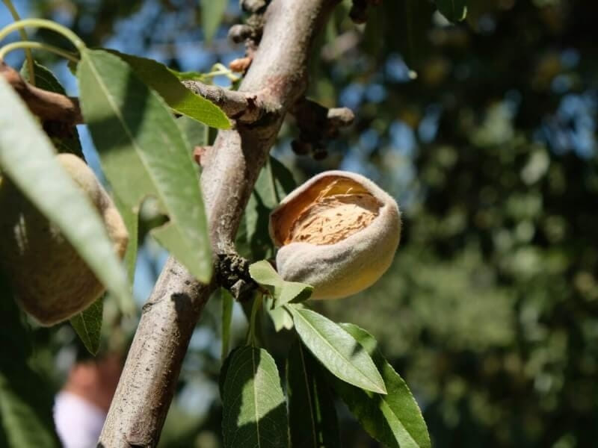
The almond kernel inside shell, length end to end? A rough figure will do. About 3 centimetres
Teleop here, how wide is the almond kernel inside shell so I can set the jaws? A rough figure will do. About 2 centimetres
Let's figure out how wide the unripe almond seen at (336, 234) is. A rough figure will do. About 3 centimetres
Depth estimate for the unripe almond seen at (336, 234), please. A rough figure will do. About 33 centimetres
